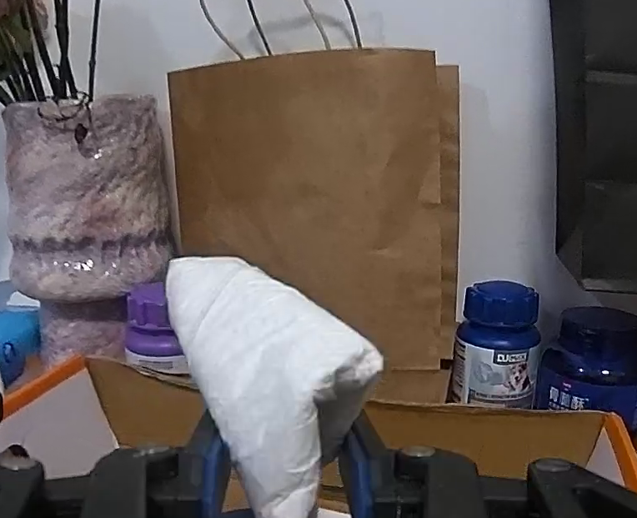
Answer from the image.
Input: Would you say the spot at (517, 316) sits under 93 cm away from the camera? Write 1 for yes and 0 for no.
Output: 1
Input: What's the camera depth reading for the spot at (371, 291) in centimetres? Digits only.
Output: 41.1
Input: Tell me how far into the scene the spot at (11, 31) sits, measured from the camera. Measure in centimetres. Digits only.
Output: 37.0
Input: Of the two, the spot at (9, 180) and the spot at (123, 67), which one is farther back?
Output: spot at (123, 67)
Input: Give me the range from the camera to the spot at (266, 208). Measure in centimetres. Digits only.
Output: 42.7
